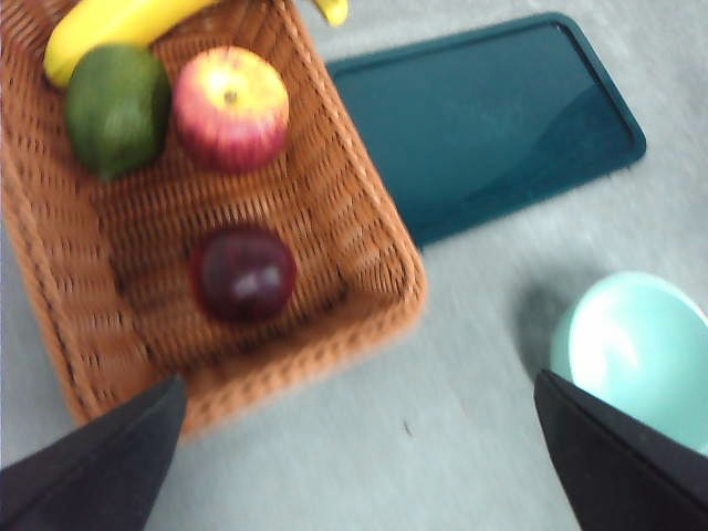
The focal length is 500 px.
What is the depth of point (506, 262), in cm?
38.6
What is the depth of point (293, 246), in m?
0.34
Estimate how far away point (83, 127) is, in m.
0.29
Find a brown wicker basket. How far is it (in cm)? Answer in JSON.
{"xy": [365, 221], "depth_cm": 31.4}
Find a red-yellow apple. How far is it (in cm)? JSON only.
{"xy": [230, 107], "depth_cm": 28.7}
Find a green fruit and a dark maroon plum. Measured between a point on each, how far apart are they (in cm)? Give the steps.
Green fruit: at (116, 108), depth ≈ 28.6 cm
Dark maroon plum: at (241, 273), depth ≈ 26.8 cm
Difference across the image ≈ 11.9 cm
Depth difference = 28.6 - 26.8 = 1.8 cm
Distance = √(difference across the image² + depth difference²) = √(11.9² + 1.8²) = 12.0 cm
